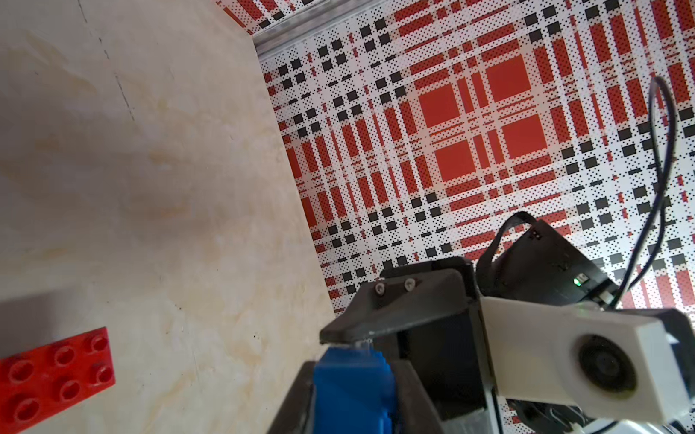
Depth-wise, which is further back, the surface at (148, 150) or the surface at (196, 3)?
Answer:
surface at (196, 3)
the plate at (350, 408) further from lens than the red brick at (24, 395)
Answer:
no
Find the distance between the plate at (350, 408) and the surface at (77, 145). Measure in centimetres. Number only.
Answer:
27.2
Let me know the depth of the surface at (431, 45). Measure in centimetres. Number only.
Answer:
59.5
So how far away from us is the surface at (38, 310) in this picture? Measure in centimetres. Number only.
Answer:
17.6
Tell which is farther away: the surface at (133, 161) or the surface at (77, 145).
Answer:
surface at (133, 161)
